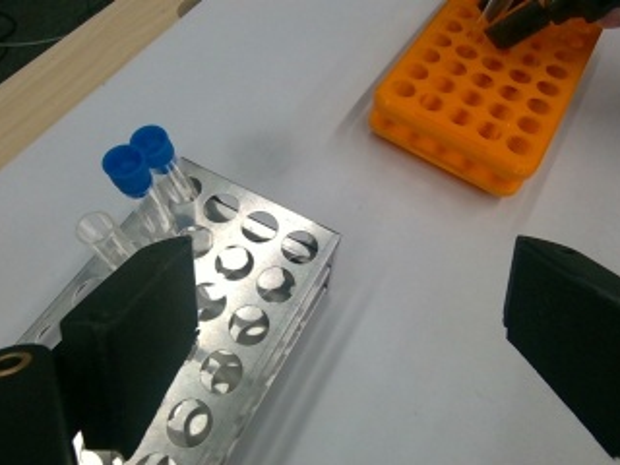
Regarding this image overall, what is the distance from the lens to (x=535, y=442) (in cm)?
24.3

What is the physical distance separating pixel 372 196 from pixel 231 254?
0.144 meters

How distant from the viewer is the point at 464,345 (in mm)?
268

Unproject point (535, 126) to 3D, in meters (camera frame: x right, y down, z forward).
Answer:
(0.162, -0.076, 0.298)

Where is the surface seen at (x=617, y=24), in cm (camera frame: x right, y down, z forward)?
(22.9, -15.5, 30.9)

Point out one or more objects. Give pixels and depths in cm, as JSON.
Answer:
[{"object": "metal rack", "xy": [262, 291], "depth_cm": 20.2}]

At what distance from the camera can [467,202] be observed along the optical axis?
0.319 meters

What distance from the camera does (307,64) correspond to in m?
0.382

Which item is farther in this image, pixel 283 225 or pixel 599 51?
pixel 599 51

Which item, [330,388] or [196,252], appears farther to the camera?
[330,388]

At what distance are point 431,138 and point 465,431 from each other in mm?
191

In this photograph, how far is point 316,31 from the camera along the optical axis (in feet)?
1.321

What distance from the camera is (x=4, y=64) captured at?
4.220 ft

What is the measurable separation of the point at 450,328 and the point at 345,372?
0.247 feet

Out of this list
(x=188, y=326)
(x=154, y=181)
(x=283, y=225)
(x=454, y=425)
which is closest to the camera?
(x=188, y=326)

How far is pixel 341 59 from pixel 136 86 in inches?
7.22

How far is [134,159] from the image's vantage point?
17.7 centimetres

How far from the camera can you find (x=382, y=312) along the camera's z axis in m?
0.275
